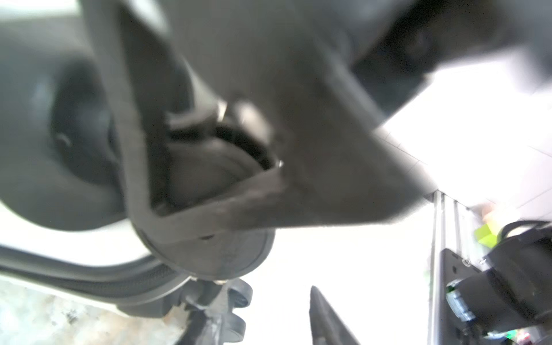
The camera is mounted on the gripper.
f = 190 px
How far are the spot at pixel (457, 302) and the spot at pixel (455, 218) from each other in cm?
21.9
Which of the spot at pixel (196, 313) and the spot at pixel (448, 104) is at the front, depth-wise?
spot at pixel (196, 313)
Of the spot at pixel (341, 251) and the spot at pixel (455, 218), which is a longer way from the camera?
spot at pixel (455, 218)
